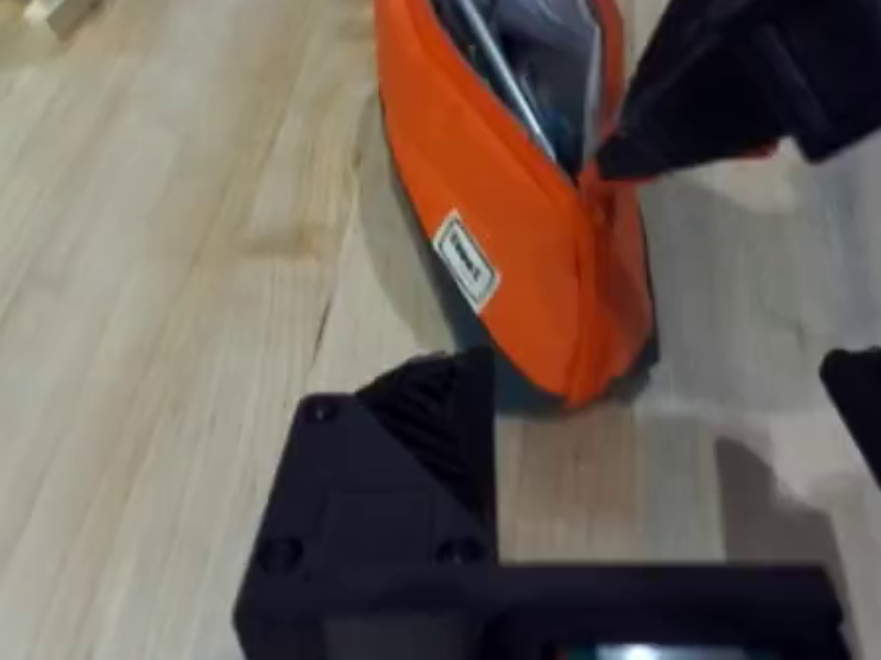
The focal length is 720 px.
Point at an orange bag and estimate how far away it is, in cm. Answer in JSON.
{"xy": [537, 237], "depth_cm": 24.2}
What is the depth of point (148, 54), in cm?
39.3
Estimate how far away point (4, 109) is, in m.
0.370
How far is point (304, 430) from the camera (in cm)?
14.9
